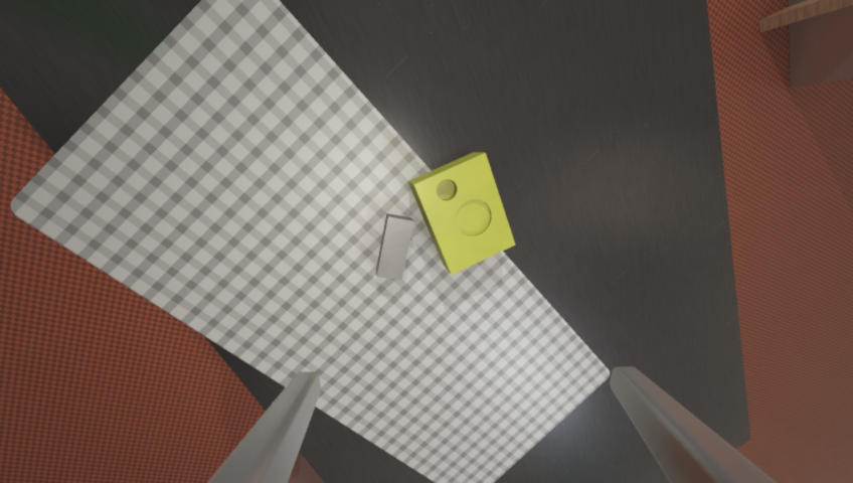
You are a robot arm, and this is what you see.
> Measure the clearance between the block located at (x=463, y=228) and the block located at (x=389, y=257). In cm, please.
1.1
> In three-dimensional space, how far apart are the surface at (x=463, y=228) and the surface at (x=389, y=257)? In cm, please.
7.7
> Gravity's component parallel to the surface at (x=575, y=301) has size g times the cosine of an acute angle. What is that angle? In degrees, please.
90
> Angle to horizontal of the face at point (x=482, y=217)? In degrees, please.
0
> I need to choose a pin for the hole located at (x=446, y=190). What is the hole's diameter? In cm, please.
2.0
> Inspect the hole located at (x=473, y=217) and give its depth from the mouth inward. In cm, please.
0.3
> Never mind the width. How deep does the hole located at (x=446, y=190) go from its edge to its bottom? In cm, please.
1.0
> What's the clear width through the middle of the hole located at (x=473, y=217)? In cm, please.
3.6
